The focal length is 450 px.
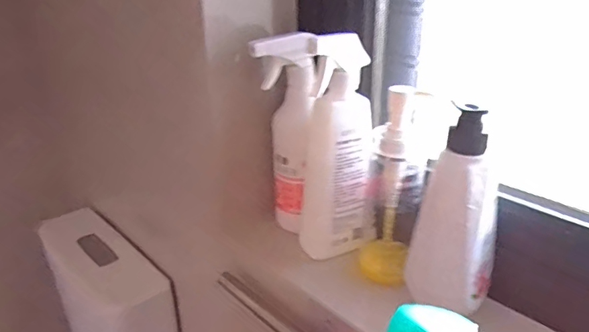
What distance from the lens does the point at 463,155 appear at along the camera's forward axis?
1.183 ft

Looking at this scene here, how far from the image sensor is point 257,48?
0.46 metres

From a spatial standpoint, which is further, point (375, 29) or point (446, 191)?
point (375, 29)

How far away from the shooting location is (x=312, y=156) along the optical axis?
0.50 metres

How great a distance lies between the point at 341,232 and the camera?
0.51 m

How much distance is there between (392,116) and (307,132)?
10.6 centimetres

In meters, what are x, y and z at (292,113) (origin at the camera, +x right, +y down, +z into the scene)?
(-0.002, -0.059, 0.509)

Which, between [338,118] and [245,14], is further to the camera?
[245,14]

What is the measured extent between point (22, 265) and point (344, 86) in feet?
3.65

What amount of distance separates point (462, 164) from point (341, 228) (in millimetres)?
179

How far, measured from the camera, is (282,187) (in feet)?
1.80

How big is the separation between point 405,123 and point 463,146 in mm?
70

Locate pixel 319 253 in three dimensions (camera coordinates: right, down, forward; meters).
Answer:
(0.029, 0.099, 0.514)

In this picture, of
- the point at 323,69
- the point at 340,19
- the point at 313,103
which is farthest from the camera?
the point at 340,19

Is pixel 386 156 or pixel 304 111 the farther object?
pixel 304 111

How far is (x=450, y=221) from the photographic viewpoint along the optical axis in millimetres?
375

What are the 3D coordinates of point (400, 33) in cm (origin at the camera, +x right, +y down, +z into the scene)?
(11.8, -14.7, 49.7)

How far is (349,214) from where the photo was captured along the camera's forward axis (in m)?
0.50

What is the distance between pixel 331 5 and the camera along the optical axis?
52.1 cm

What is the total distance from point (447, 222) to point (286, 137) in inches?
8.46

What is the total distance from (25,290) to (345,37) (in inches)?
45.77

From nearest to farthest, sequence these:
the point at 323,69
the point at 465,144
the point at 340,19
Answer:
the point at 465,144 < the point at 323,69 < the point at 340,19

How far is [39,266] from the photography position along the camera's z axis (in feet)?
4.03
